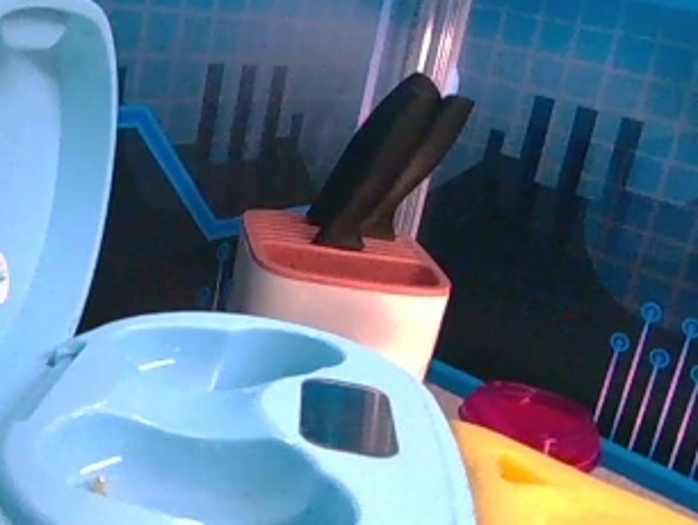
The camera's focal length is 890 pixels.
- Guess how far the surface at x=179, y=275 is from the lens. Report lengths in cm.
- 76 centimeters, roughly.
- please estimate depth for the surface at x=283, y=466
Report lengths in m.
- Looks like 0.07 meters.
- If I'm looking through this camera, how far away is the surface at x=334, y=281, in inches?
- Close to 22 inches.
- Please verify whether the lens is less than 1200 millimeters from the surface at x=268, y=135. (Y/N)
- Y
